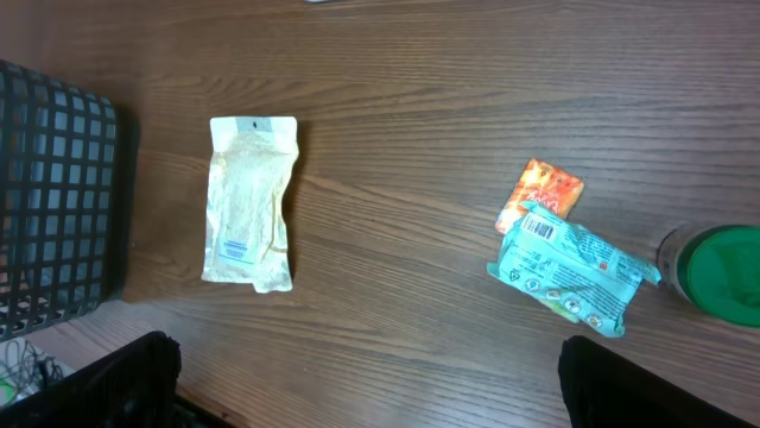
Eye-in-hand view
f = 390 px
**In standard image pixel coordinates, would the check x(the barcode at column 542, row 230) > x(the green-lidded jar at column 708, row 256) pass?**
no

**From this camera angle, which side of the green-lidded jar at column 708, row 256 should you avoid searching to find the barcode at column 542, row 230: right or left?**
right

